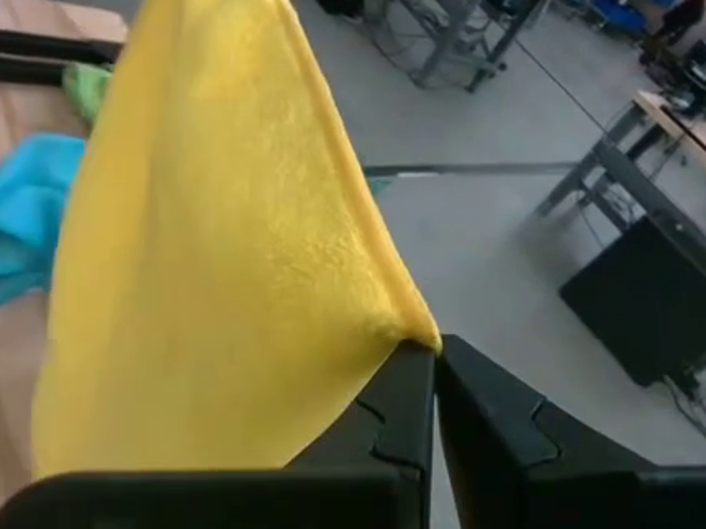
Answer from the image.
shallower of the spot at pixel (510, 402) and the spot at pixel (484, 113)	the spot at pixel (510, 402)
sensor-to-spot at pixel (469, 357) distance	0.090 m
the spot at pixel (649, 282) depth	2.225 m
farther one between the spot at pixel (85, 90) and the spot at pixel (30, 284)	the spot at pixel (85, 90)
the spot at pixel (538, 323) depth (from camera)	2.355 m
